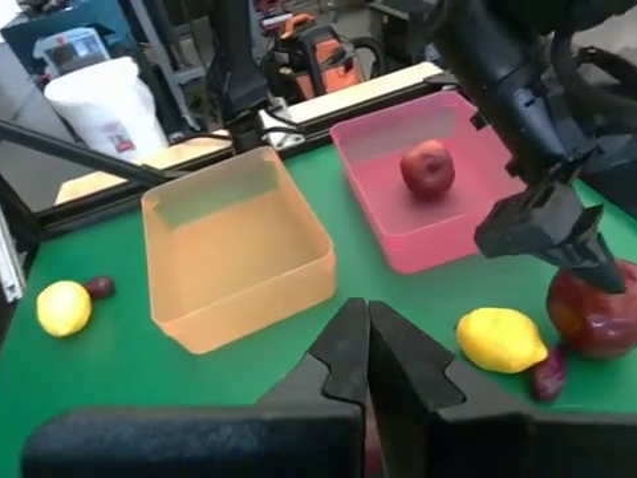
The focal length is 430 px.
To move the red apple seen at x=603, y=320 toward the frame edge it is already nearest, should the wrist yaw left or right? left
If the camera image is displayed rotated a half-turn, which side, right or left, would the lemon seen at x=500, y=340 be on relative to the red apple? right
If the lemon had to be moved to sit on the centre marker, should it go right or left? left
